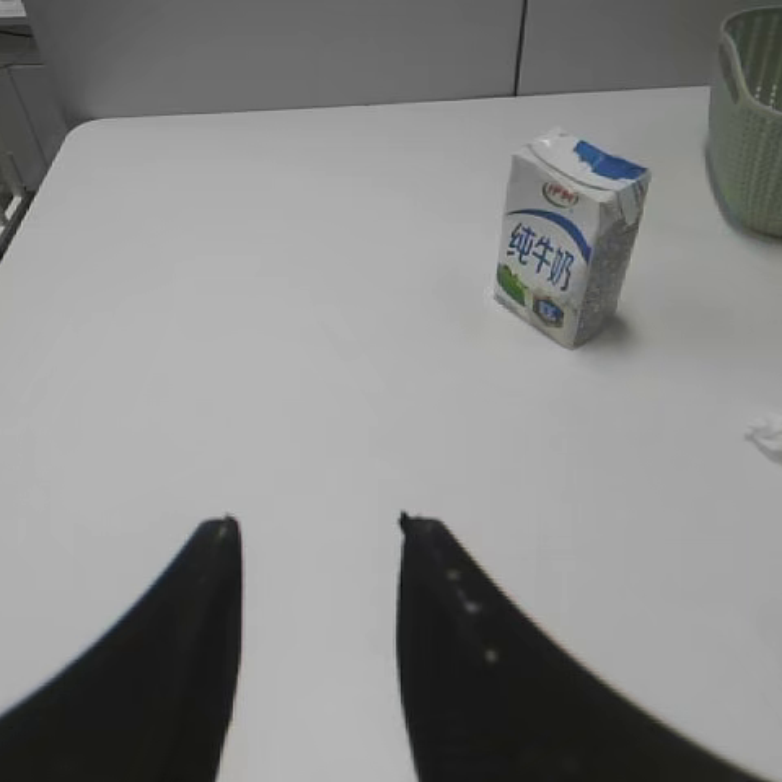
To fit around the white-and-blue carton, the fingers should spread 2.8 inches.
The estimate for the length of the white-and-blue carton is 4.2 inches.
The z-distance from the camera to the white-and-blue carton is 16.7 inches.
